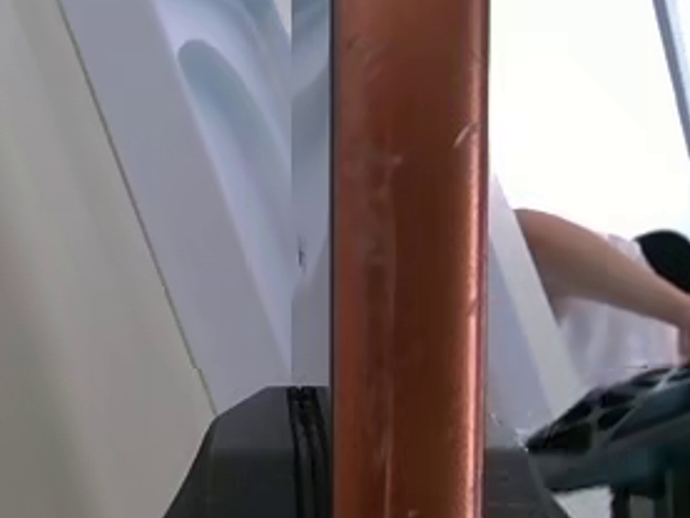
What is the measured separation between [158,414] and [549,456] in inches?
3.54

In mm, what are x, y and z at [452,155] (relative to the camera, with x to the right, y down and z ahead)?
(7, -6, 62)

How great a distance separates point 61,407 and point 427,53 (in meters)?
0.120

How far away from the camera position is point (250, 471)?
7.4cm

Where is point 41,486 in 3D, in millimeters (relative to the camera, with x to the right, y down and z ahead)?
(-48, 36, 150)

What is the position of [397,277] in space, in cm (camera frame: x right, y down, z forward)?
(0.3, 0.1, 6.1)

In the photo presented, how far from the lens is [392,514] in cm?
5.9

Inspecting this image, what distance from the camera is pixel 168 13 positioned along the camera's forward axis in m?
0.265

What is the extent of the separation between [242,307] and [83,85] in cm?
6.4

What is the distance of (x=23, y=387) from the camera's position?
0.512 feet

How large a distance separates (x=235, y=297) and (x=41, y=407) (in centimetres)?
8.2

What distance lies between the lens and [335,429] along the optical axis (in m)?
0.060

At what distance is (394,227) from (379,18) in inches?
0.52

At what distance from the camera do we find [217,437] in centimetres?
7.9

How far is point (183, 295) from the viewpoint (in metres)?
0.218

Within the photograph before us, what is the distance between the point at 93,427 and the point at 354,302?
121mm

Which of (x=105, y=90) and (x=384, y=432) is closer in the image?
(x=384, y=432)

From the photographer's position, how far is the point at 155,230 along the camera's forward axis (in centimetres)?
21.7

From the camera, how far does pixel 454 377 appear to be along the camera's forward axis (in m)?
0.060
